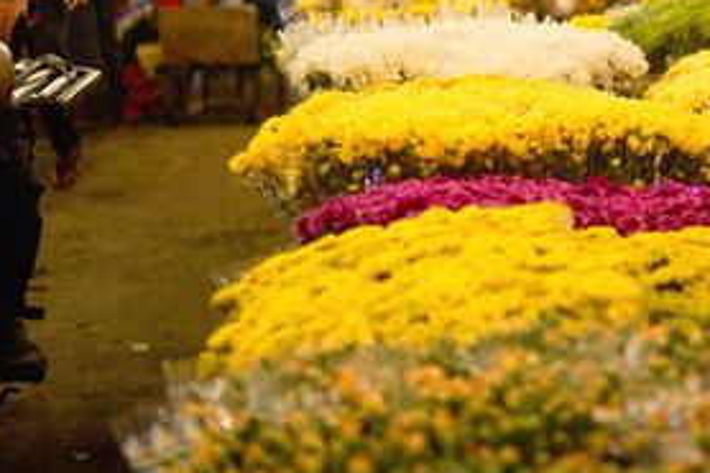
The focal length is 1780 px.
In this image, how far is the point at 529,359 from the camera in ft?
8.07

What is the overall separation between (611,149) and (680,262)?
150cm

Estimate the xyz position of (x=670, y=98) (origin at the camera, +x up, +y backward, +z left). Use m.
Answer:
(0.42, -5.30, -0.95)

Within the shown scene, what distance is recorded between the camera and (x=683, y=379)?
2.41m

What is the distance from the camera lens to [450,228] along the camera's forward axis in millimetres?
3263

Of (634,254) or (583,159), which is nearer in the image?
(634,254)

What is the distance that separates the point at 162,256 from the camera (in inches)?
384

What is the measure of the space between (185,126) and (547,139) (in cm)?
1185

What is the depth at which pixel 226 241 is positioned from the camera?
10199mm

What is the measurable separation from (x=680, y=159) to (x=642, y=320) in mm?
2004

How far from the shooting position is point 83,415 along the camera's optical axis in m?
6.61

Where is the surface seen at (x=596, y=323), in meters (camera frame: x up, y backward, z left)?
(-0.13, -2.67, -0.36)

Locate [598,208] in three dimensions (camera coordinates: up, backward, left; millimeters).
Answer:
(59, -3735, -515)

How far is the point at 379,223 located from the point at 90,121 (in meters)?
12.6

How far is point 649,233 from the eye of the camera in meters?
3.39

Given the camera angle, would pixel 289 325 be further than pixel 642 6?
No

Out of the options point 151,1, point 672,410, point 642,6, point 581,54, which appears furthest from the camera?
point 151,1

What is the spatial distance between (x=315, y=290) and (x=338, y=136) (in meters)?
1.43

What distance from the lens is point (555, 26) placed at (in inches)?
237

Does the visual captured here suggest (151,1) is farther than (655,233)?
Yes

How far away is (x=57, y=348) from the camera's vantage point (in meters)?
7.66

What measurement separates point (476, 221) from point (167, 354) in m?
4.40

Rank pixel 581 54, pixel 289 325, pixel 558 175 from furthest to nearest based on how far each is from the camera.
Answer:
pixel 581 54, pixel 558 175, pixel 289 325
